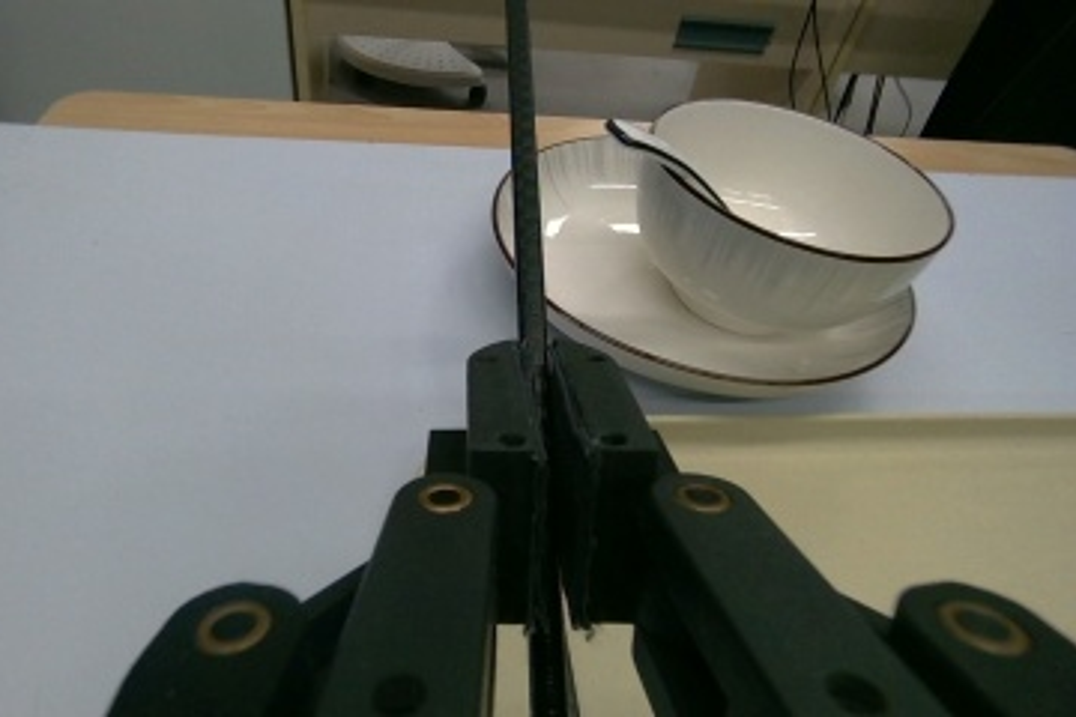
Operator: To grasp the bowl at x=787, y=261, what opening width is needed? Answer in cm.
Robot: About 9.9 cm
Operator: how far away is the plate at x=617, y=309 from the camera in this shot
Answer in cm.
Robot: About 27.9 cm
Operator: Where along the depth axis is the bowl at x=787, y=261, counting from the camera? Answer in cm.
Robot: About 21.4 cm
